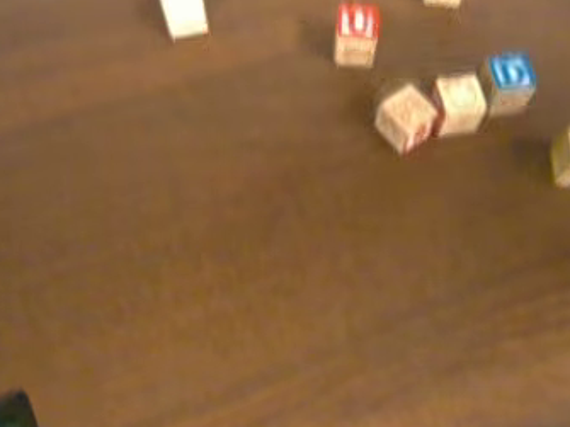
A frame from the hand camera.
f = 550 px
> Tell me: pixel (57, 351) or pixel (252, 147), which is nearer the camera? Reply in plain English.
Pixel (57, 351) is the nearer one.
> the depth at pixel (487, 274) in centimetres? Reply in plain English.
It's roughly 36.1 cm from the lens.
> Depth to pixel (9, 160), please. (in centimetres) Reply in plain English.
40.4 cm or so.
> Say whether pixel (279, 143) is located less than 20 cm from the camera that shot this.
No
